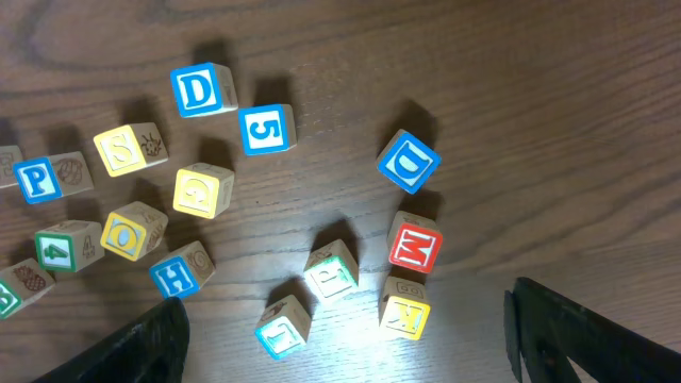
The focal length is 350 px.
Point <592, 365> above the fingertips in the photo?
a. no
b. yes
a
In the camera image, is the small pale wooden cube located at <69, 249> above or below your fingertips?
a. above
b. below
a
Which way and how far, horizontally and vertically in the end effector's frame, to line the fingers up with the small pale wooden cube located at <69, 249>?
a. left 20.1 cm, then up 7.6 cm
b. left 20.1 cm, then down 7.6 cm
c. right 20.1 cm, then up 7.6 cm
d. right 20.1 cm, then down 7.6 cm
b
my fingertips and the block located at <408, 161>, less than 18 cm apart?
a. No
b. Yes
b
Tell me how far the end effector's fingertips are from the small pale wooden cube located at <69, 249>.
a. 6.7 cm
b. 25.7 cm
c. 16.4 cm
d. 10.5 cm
b
